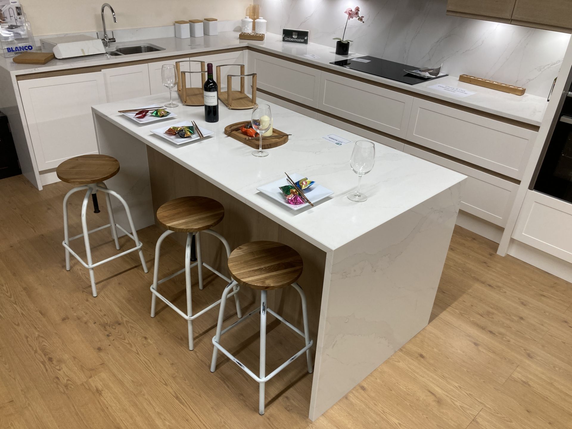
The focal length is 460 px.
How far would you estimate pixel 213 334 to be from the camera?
8.24 feet

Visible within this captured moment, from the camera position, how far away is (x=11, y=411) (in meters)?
2.04

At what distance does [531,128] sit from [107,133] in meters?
2.76

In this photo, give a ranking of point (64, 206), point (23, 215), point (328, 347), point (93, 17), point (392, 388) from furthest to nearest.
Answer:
1. point (93, 17)
2. point (23, 215)
3. point (64, 206)
4. point (392, 388)
5. point (328, 347)

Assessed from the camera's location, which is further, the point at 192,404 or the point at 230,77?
the point at 230,77

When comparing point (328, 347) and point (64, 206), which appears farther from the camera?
point (64, 206)

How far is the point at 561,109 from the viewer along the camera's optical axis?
282 centimetres

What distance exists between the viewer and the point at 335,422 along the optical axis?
81.8 inches

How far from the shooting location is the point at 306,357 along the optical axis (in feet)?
7.88

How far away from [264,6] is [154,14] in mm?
1388

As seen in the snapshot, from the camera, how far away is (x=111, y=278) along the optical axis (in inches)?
114

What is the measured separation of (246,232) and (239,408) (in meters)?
0.96

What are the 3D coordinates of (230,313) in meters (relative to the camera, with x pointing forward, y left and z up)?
(2.69, 0.32, -0.57)

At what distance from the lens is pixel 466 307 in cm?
283

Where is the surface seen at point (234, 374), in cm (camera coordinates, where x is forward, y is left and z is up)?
(228, 25, -79)

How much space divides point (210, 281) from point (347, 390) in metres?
1.13

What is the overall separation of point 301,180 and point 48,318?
1650mm

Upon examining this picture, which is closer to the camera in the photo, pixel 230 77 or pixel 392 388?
pixel 392 388

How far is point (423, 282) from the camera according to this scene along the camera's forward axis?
2.38 meters

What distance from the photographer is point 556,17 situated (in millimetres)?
2955

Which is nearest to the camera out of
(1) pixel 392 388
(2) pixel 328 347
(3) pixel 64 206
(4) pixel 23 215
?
(2) pixel 328 347

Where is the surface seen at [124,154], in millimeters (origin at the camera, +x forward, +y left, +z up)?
(3096, 1073, 400)

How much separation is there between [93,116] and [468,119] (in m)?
2.56
